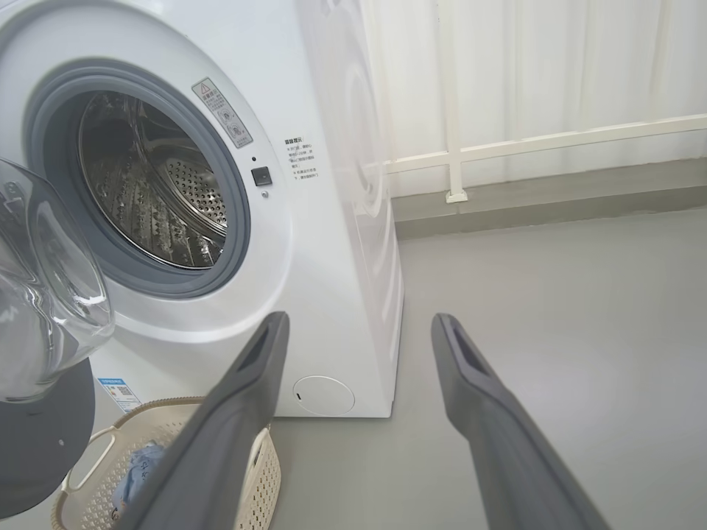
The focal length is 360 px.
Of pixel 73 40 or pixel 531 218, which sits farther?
pixel 531 218

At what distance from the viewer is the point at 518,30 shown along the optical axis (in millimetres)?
973

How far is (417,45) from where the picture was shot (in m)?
1.001

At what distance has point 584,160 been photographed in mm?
1169

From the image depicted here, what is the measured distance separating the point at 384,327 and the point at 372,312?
7.9 centimetres

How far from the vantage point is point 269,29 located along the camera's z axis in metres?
0.330

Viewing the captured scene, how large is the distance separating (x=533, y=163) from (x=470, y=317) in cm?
68.6

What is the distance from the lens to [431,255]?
1080 mm

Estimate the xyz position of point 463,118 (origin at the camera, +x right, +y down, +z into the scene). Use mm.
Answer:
(338, -452, 1111)

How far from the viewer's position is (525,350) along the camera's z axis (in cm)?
68.8

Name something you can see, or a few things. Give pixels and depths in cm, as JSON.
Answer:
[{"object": "white railing", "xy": [614, 132], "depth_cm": 102.5}]

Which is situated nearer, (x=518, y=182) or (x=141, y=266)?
(x=141, y=266)

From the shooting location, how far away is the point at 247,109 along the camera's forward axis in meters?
0.385

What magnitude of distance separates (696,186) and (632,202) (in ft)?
0.523

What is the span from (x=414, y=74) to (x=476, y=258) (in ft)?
1.834

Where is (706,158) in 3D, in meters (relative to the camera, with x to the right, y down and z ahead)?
(1.097, -0.331, 1.089)

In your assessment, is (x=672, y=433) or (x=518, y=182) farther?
(x=518, y=182)

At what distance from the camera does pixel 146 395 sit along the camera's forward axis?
675 mm
